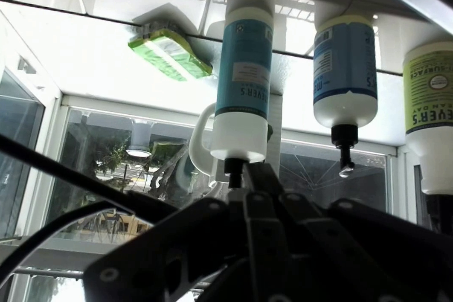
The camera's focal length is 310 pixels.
the green packet longest visible dimension: 12.2 cm
depth at the green packet: 43.1 cm
